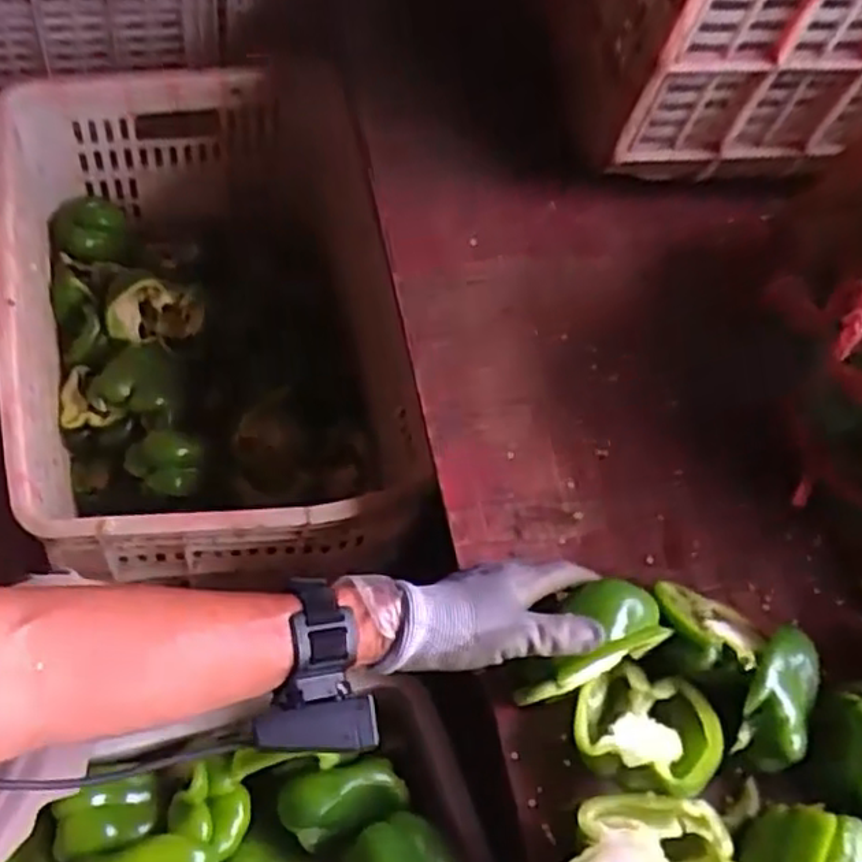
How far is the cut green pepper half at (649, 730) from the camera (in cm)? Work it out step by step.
Opposite edges: (572, 733), (723, 733)
Real span ~ 9.2 cm
Span in pixels = 723 - 572 = 151 px
Focal length ~ 840 px
Depth = focal length * real span / span in pixels = 840 * 9.2 / 151 = 51.2 cm
